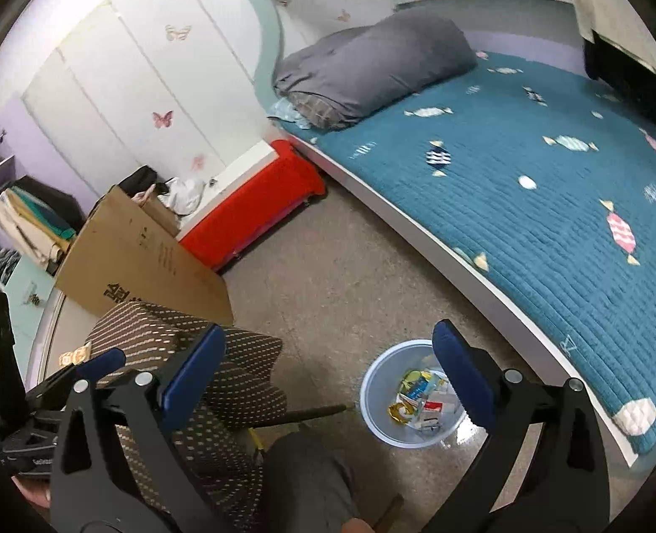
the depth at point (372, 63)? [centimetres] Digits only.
74.1
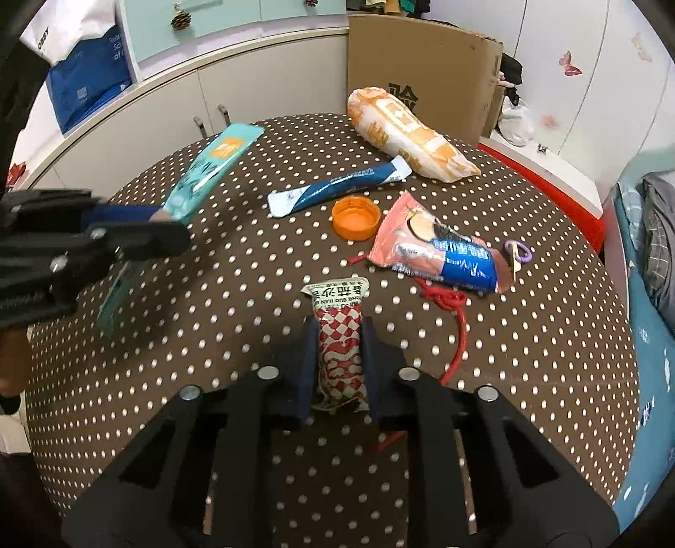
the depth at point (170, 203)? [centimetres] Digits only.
11.4
